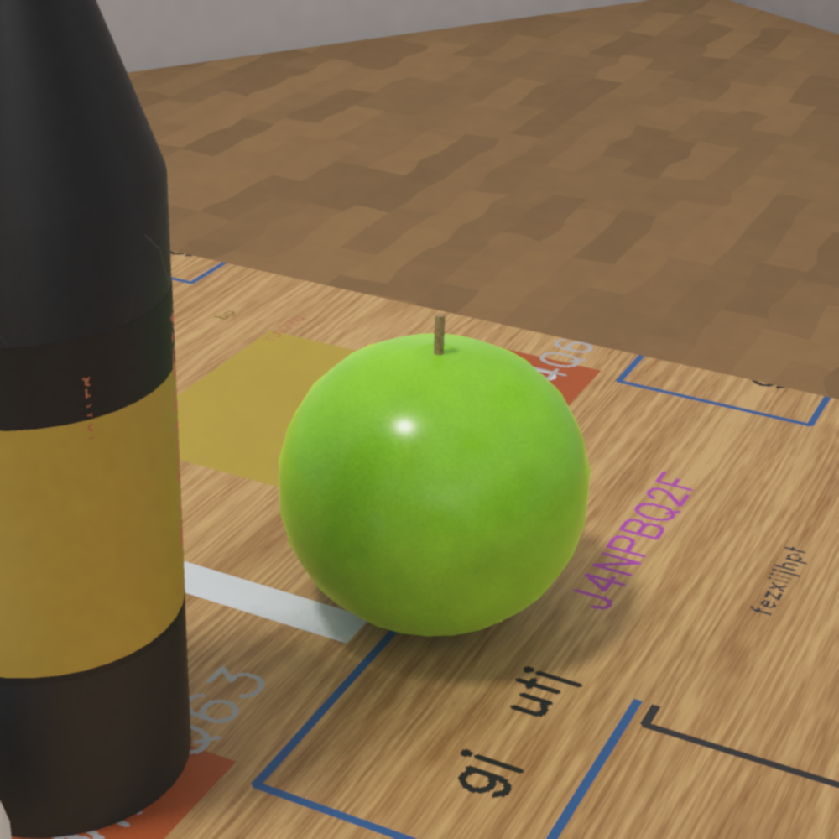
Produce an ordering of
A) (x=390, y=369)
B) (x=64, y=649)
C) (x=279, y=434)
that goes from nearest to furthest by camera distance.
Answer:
(x=64, y=649)
(x=390, y=369)
(x=279, y=434)

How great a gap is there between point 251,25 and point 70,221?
2948 mm

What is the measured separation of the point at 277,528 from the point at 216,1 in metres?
2.757

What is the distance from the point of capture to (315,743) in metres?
0.386

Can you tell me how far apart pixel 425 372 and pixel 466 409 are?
0.015 m

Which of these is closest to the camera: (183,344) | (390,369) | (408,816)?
(408,816)

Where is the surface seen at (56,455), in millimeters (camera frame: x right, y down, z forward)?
(-68, 7, 315)

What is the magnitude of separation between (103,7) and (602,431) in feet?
8.604

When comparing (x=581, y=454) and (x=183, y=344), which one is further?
(x=183, y=344)

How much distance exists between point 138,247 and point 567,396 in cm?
26.1

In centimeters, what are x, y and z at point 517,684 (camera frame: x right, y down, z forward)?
(2.4, 6.5, 40.9)

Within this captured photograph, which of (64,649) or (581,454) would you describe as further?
(581,454)

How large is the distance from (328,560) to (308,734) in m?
0.041

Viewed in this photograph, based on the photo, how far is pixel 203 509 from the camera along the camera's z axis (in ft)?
1.571

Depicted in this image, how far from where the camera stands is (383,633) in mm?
426

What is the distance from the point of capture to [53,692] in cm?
33.9

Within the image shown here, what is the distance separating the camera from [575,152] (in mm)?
2709

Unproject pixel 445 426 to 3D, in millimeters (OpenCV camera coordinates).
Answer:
(6, 2, 387)

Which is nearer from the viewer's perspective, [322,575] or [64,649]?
[64,649]

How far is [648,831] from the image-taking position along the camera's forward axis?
1.191ft

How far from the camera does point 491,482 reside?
386 mm

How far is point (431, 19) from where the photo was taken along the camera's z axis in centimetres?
336.8

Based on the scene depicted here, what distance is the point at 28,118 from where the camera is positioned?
29.1cm
